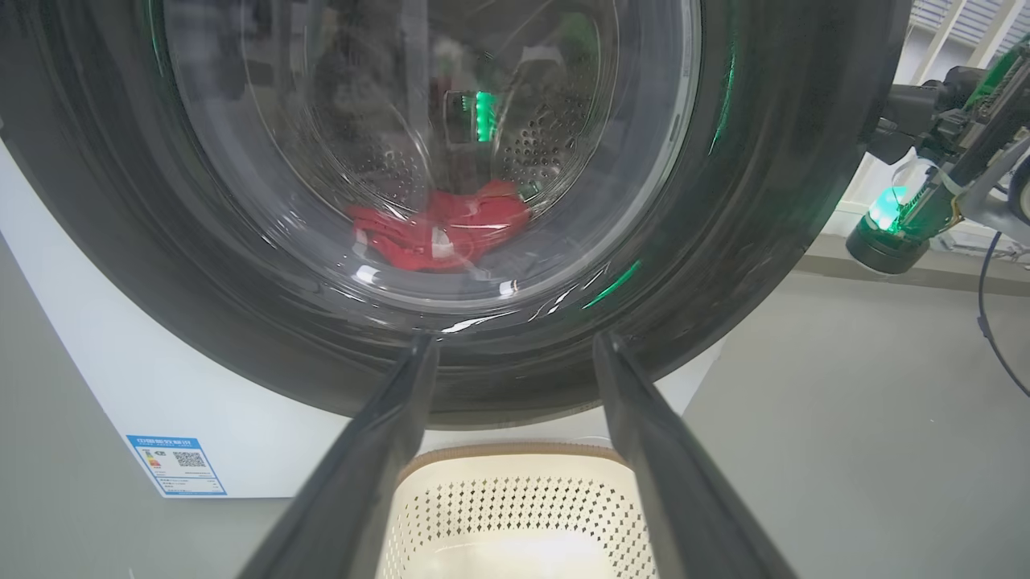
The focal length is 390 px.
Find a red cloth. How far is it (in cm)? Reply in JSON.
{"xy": [484, 218], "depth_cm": 36.7}
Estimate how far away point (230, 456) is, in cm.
40.1
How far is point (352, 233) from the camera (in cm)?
33.4
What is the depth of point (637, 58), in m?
0.269
